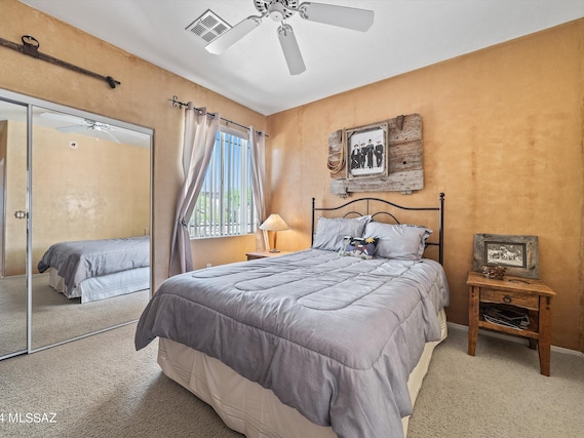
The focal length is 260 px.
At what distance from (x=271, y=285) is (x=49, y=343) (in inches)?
87.2

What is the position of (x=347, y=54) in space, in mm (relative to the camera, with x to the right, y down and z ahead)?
(597, -1758, 2738)

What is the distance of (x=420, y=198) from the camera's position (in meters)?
2.95

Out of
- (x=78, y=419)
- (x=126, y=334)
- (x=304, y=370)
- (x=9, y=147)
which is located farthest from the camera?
(x=126, y=334)

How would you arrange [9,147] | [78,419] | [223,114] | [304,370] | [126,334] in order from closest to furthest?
[304,370] → [78,419] → [9,147] → [126,334] → [223,114]

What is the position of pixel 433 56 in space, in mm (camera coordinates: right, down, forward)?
(1533, -1752, 2749)

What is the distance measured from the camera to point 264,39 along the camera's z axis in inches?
99.2

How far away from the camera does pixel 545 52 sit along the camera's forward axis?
7.59ft

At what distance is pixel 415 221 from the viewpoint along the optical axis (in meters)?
3.00

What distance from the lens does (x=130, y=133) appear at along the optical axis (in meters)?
2.83

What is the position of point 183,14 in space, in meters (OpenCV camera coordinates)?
(-0.93, -1.75, 2.21)

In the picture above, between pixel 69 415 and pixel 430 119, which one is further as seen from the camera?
pixel 430 119

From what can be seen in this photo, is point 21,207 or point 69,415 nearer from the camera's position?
point 69,415

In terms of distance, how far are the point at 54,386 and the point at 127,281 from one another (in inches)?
49.7

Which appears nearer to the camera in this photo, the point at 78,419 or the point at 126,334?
the point at 78,419

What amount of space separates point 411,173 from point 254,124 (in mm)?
2616

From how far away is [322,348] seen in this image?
104 cm

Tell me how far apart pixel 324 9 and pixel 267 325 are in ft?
6.45

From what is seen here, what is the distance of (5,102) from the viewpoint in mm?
2098

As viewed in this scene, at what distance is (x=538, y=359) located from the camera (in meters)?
2.12

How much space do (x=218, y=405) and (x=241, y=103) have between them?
12.6 feet

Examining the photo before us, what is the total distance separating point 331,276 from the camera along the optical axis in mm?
1942

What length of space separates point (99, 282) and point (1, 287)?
70 cm
